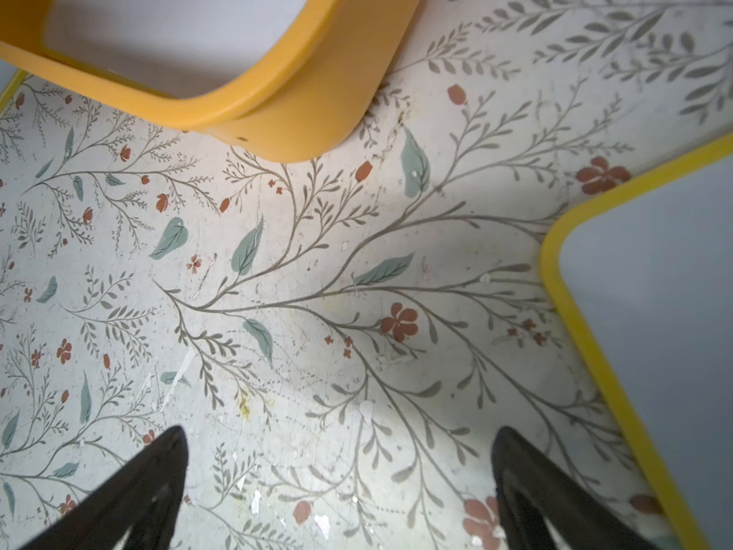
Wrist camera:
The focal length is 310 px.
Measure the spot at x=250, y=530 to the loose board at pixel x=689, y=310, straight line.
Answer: 19.8 cm
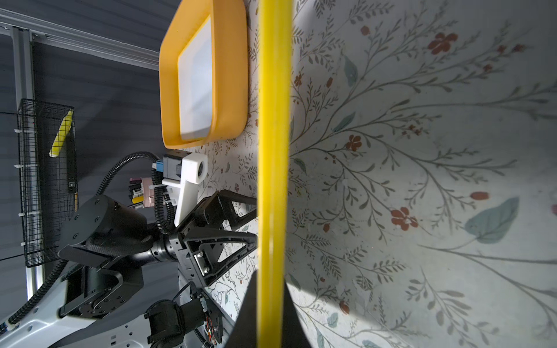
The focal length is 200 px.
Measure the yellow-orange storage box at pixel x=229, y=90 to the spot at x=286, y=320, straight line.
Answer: 28.1 cm
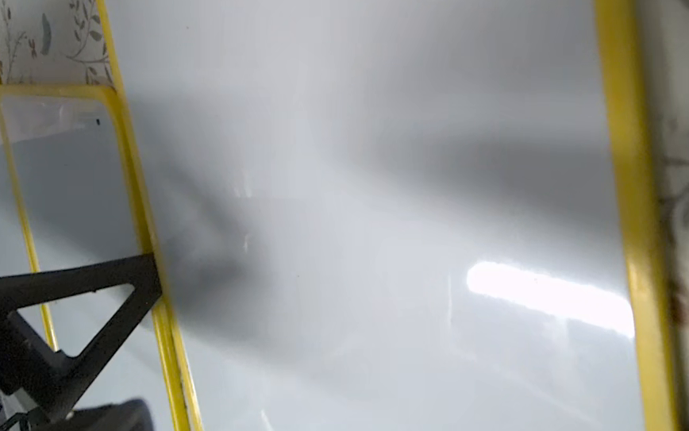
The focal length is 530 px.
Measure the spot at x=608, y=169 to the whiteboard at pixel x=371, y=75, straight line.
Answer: 6.2 cm
